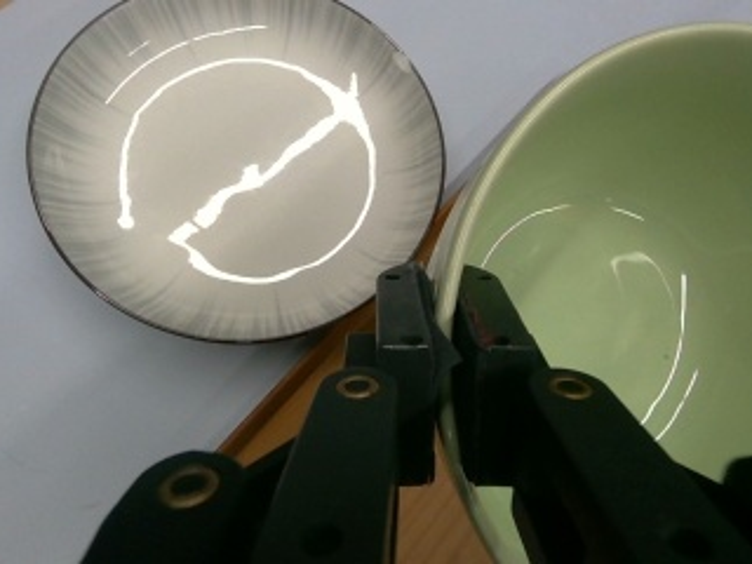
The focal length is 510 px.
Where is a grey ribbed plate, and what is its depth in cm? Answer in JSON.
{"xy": [238, 165], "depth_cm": 25.1}
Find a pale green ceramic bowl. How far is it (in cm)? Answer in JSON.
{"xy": [696, 292], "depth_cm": 17.1}
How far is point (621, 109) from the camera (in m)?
0.13
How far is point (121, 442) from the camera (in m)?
0.22
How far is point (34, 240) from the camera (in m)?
0.23
